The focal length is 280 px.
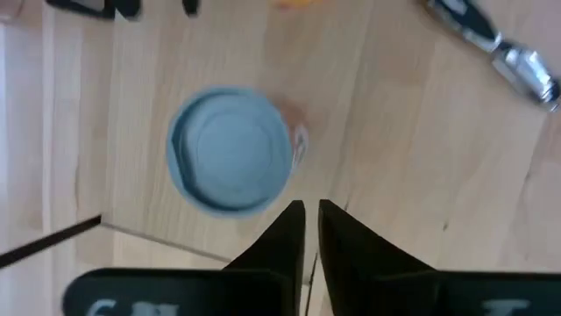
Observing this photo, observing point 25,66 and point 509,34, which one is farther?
point 25,66

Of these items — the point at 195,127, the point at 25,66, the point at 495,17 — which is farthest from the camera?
the point at 25,66

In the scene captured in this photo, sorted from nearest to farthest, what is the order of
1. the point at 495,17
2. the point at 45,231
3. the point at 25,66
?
the point at 495,17, the point at 25,66, the point at 45,231

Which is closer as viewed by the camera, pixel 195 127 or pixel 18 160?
pixel 195 127

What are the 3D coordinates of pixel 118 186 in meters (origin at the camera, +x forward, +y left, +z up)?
(0.248, 0.144, -0.022)

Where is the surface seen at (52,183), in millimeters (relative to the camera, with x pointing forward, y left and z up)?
(316, 260, -26)

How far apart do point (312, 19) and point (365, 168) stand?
0.431 ft

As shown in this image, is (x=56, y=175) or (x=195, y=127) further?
(x=56, y=175)

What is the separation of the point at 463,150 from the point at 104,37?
1.147 ft

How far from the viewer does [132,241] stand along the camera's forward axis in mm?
310

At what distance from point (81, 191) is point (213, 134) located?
25.9 centimetres

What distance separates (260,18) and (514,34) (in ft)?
0.64

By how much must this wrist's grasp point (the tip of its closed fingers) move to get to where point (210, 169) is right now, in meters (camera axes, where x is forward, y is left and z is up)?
(0.032, 0.046, 0.015)

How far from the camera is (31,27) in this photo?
0.949 feet

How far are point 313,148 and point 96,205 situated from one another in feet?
0.83

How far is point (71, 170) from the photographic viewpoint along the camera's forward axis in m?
0.31

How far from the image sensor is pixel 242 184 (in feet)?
0.46

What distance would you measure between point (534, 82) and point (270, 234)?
0.804ft

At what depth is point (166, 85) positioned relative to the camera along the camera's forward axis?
0.744 feet

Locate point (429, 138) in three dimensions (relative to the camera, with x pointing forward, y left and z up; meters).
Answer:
(0.242, -0.126, 0.019)

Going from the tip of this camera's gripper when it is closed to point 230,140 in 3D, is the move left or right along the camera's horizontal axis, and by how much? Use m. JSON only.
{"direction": "left", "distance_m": 0.036}

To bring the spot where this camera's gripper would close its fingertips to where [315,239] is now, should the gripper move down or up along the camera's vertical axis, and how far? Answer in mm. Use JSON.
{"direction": "down", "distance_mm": 44}

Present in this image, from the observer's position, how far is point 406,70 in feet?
0.78

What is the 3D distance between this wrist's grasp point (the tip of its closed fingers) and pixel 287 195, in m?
0.12

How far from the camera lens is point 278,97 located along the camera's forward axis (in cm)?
21.4

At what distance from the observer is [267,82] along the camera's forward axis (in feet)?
0.70

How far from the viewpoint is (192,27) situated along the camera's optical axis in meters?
0.22
